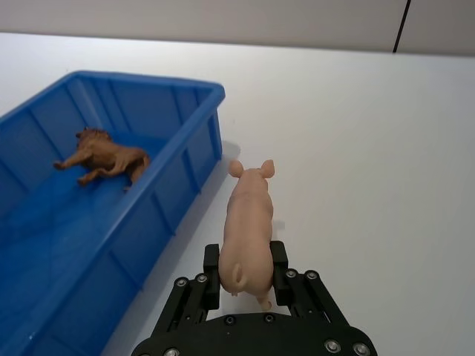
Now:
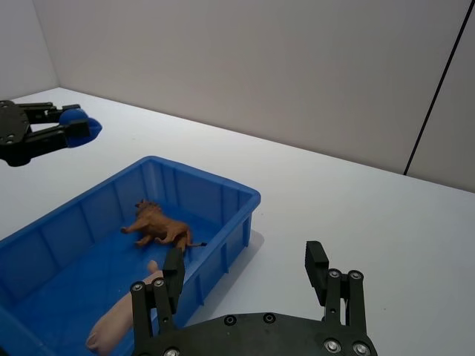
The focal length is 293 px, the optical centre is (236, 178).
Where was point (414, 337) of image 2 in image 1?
[434, 220]
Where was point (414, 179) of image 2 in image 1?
[405, 56]
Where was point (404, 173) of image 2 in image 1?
[394, 51]
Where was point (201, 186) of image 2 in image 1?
[148, 96]
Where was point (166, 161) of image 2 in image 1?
[98, 73]
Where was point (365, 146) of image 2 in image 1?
[344, 27]
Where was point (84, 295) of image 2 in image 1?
[21, 254]
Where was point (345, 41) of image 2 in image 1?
out of view
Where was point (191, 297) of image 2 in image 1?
[153, 227]
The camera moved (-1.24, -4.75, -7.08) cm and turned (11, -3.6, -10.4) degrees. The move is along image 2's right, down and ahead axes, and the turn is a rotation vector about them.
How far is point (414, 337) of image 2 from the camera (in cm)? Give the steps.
Match in image 1: (434, 220)
Lens distortion: small
Corrected for the turn = (434, 220) rotated by (-11, 3.6, 10.4) degrees = (458, 325)
Disparity in x = 458 - 414 = 44 px
Pixels from centre = 458 - 236 = 222 px
Depth = (focal length * move right - pixels from centre * move ahead) / disparity = (293 * (-1.24) - 222 * (-7.08)) / 44 = (-363.32 - (-1571.76)) / 44 = 1208.44 / 44 = 27.5 cm
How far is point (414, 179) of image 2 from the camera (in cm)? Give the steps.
Match in image 1: (405, 56)
Lens distortion: small
Corrected for the turn = (405, 56) rotated by (-11, 3.6, 10.4) degrees = (436, 147)
Disparity in y = 147 - 179 = -32 px
Pixels from centre = 147 - 178 = -31 px
Depth = (focal length * move down - pixels from centre * move ahead) / disparity = (293 * (-4.75) - (-31) * (-7.08)) / (-32) = (-1391.75 - 219.48) / (-32) = -1611.23 / (-32) = 50.4 cm
